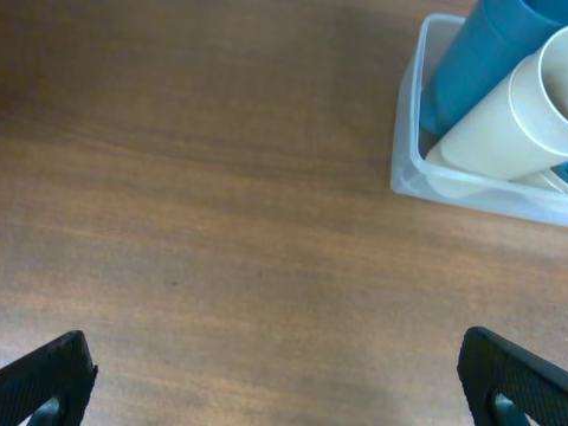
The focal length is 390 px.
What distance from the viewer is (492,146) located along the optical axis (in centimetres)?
32.5

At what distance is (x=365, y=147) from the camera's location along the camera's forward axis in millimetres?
469

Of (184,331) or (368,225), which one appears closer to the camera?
(184,331)

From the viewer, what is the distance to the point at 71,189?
42.8cm

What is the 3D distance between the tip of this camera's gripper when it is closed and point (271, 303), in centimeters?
31.8

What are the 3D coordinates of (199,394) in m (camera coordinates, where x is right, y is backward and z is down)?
(-0.084, -0.377, 0.180)

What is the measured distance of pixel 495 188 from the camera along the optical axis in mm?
364

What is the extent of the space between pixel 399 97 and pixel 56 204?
0.423 metres

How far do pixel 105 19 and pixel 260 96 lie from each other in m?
0.233

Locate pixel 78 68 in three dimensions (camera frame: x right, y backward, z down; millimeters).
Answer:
(-257, -475, -181)

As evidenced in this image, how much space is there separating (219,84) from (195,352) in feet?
1.037

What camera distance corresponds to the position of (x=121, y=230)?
0.419 meters

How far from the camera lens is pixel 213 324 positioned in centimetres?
39.7

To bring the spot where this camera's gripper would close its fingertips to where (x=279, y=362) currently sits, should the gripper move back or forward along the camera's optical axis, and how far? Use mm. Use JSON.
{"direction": "forward", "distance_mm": 296}

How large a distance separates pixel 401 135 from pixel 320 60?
15.6cm

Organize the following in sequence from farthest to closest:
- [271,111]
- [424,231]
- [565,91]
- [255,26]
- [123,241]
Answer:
[255,26] → [271,111] → [424,231] → [123,241] → [565,91]

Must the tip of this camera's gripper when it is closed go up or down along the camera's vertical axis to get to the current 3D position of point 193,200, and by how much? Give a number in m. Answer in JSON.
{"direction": "up", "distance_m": 0.048}

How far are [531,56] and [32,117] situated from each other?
511 mm

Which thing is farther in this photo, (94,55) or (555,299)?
(94,55)

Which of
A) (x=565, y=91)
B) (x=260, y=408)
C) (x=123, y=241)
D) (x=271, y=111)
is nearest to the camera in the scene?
(x=565, y=91)

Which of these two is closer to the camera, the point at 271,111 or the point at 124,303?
the point at 124,303

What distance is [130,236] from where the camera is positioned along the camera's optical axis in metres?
0.418

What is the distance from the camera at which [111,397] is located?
1.217ft

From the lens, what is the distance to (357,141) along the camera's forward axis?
0.470m

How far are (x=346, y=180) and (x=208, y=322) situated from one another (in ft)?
0.727

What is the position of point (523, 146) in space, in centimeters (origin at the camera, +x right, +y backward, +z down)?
(18.6, -29.7, -5.2)

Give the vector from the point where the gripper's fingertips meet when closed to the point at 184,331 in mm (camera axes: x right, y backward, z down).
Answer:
(-101, -298, 88)
